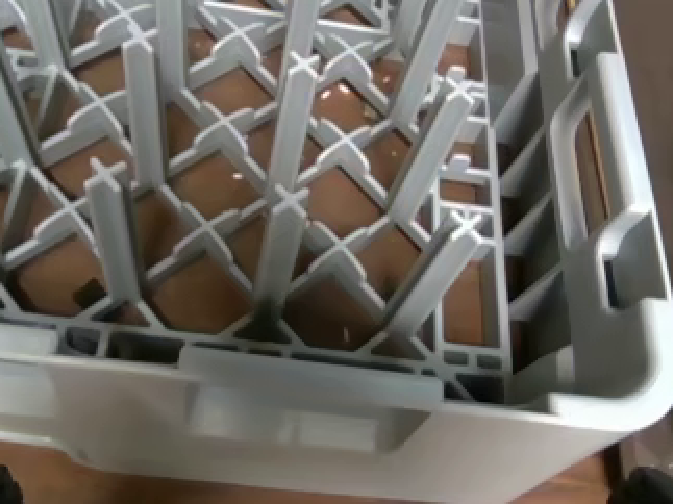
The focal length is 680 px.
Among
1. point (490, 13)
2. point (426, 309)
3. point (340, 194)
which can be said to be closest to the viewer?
point (426, 309)

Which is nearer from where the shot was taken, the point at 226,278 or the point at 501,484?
the point at 501,484

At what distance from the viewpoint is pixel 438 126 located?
0.241 metres

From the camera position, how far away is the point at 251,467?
0.224m

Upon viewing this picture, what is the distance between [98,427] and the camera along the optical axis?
19.8 centimetres

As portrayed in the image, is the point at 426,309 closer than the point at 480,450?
No

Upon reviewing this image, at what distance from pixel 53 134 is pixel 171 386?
0.548 ft

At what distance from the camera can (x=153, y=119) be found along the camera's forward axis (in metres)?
0.243

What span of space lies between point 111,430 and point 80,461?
1.75 inches

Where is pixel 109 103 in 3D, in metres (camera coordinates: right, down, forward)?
(-0.095, -0.062, 0.281)

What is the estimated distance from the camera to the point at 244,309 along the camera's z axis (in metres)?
0.265

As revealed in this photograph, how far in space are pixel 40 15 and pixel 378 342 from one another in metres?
0.188

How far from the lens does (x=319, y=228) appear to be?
276mm

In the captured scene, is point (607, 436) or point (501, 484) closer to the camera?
point (607, 436)

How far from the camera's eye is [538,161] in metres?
0.280

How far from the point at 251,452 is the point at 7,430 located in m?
0.083

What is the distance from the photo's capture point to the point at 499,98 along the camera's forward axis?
12.57 inches

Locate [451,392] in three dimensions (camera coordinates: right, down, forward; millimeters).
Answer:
(43, 53, 258)

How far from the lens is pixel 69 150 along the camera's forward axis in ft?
0.918

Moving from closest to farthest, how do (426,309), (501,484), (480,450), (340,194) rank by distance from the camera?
(480,450) < (501,484) < (426,309) < (340,194)

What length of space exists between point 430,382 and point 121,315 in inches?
5.30

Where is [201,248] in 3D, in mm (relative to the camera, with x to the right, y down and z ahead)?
(-54, -1, 269)

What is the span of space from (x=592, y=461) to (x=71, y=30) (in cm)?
29.3
